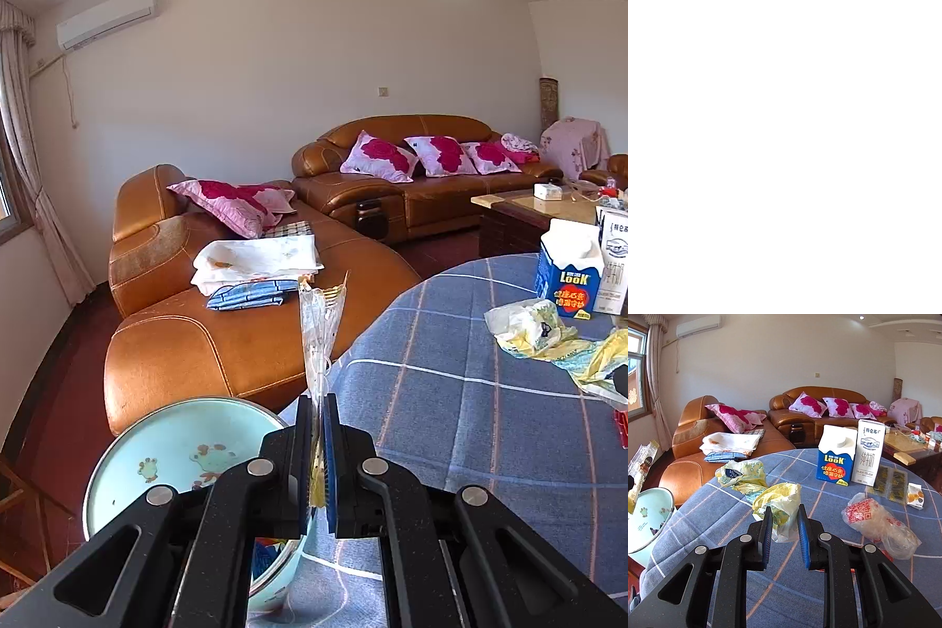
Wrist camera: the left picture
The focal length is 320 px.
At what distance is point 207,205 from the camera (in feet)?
4.280

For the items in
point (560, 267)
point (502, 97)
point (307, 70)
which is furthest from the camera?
point (502, 97)

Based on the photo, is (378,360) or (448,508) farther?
(378,360)

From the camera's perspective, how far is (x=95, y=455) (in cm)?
99.3

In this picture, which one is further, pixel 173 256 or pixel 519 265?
pixel 173 256

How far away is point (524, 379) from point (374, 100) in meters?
2.878

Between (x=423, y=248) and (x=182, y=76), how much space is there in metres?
2.200

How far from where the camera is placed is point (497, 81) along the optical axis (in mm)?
2493

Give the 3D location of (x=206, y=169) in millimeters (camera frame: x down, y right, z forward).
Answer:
(-1125, -833, 2239)

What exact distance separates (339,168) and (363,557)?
90.68 inches

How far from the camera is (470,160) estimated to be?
2.155m

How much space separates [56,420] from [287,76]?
2808 millimetres

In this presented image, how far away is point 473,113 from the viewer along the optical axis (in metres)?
2.610

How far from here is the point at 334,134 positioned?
221.8 centimetres

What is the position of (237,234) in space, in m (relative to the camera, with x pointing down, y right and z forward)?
(-0.363, -0.347, 1.409)

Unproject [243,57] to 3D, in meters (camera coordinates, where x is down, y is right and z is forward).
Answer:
(-2.014, -0.551, 1.883)

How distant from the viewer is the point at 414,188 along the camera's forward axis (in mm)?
1849

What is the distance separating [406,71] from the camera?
89.40 inches

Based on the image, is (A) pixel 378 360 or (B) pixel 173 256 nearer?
(A) pixel 378 360

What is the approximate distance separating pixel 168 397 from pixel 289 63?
2.571m

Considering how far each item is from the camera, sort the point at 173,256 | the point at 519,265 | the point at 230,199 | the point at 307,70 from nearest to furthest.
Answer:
the point at 519,265
the point at 173,256
the point at 230,199
the point at 307,70

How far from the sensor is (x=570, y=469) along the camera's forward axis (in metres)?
0.165

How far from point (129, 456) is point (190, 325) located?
619 mm
